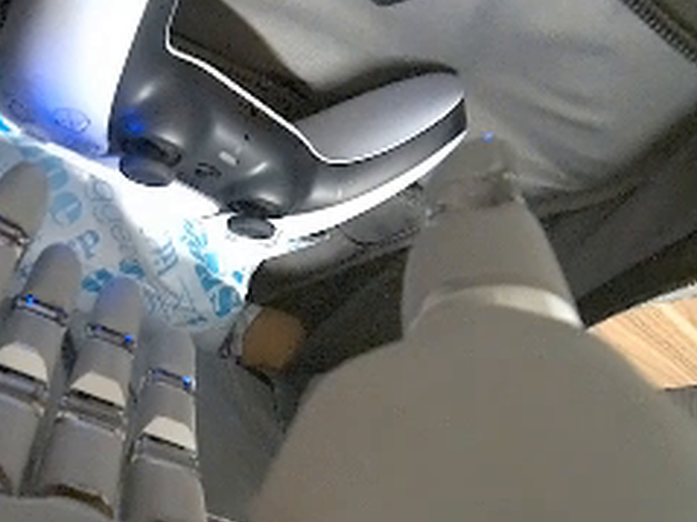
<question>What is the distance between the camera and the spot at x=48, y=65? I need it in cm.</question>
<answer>16.9 centimeters from the camera.</answer>
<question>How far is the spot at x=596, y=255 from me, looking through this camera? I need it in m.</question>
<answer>It's 0.274 meters away.</answer>
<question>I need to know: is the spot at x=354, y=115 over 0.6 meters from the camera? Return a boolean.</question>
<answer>false</answer>
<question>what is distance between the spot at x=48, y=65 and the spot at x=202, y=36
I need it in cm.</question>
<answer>About 7.3 centimeters, straight-line.</answer>
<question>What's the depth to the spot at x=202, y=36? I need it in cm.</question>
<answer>It's roughly 23.2 centimeters from the lens.</answer>
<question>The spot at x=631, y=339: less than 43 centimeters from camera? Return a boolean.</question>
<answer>false</answer>
